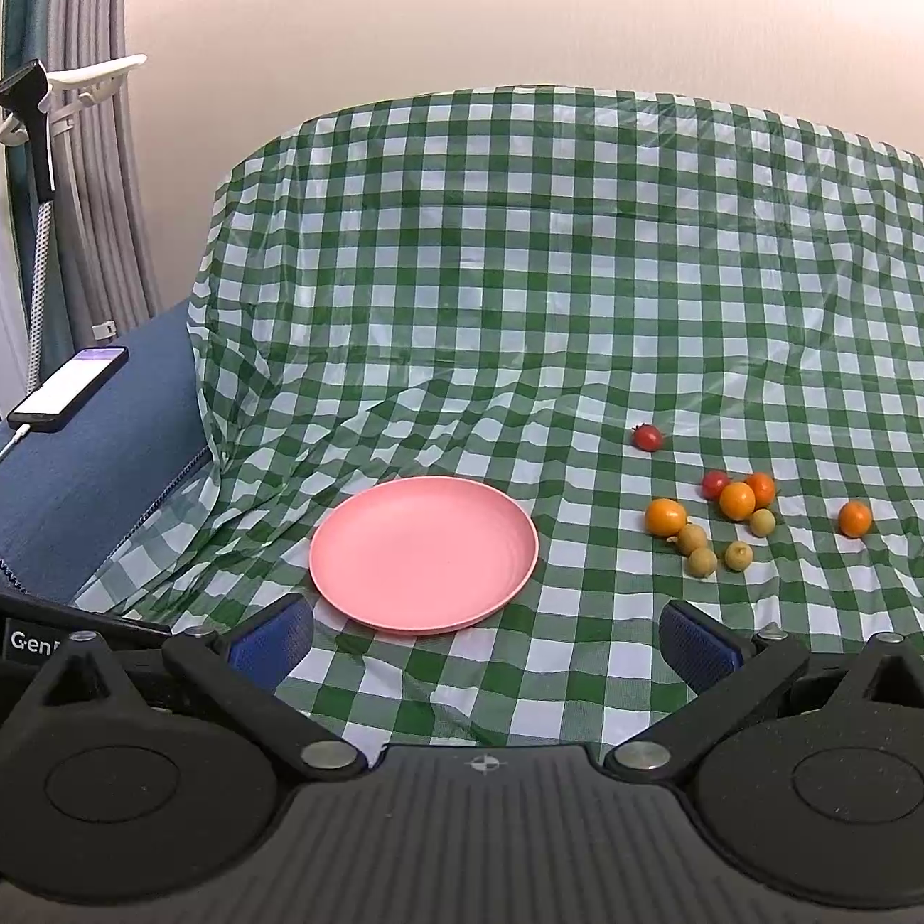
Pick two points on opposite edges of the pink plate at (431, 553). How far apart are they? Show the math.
True size ≈ 19.9 cm
Opposite edges: (309, 555), (537, 555)
Size in the image = 537 − 309 = 228 px
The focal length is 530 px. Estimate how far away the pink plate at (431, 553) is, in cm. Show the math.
Depth = focal length × true size ÷ size in the image = 530 × 19.9 ÷ 228 = 46.3 cm
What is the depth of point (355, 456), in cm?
60.0
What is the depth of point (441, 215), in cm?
69.0
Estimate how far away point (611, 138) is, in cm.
63.6
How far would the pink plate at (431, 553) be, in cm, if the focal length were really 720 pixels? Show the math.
Depth = focal length × true size ÷ size in the image = 720 × 19.9 ÷ 228 = 62.8 cm
